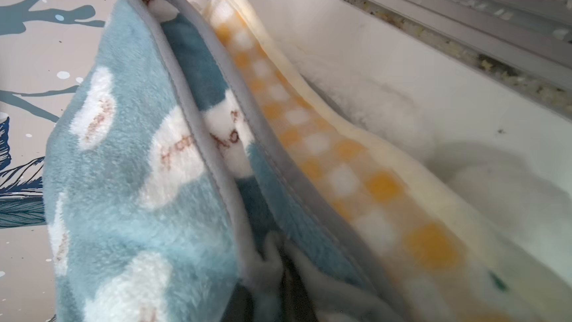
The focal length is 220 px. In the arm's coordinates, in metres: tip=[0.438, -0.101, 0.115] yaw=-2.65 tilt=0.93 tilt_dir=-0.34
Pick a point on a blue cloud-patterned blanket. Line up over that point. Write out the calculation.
Blue cloud-patterned blanket: at (186, 212)
Going straight down, the gripper lands at: (267, 272)
Error right in the picture ≈ -0.035 m
Error up in the picture ≈ 0.022 m
Picture right, in the arm's axes = (cos(yaw), sin(yaw)) = (cos(-2.65), sin(-2.65)) = (-0.882, -0.472)
Picture up, in the arm's axes = (-sin(yaw), cos(yaw)) = (0.472, -0.882)
Move = error right * picture right + error up * picture up = -0.035 * (-0.882, -0.472) + 0.022 * (0.472, -0.882) = (0.041, -0.003) m
Target = tip + move = (0.438, -0.101) + (0.041, -0.003) = (0.479, -0.104) m
Length of the move = sqrt(0.041^2 + (-0.003)^2) = 0.041 m
Lined up already (within 0.02 m)? 0.041 >= 0.02, so no
